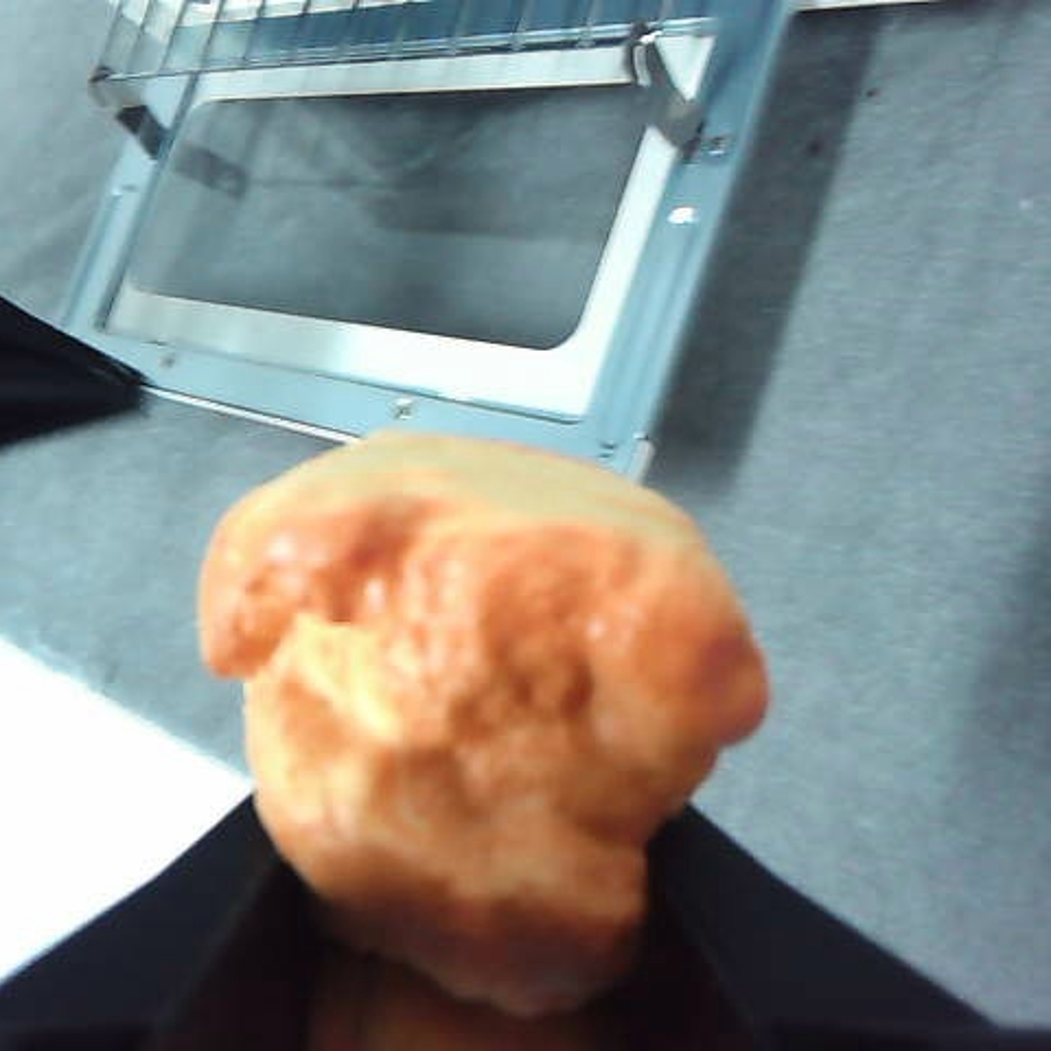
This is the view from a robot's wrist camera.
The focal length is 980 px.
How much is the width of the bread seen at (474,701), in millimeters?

Around 46 millimeters

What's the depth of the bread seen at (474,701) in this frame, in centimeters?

Around 7.6 centimeters

